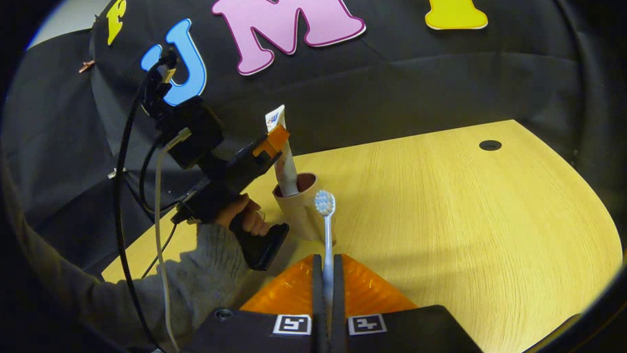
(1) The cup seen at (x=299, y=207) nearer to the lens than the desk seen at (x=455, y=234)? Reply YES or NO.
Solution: NO.
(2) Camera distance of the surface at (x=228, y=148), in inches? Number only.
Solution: 31.0
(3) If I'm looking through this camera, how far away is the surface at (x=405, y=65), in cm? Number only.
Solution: 42.3
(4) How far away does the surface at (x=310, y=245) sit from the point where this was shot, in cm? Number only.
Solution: 33.3
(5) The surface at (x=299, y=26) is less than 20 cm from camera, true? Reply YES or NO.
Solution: NO.
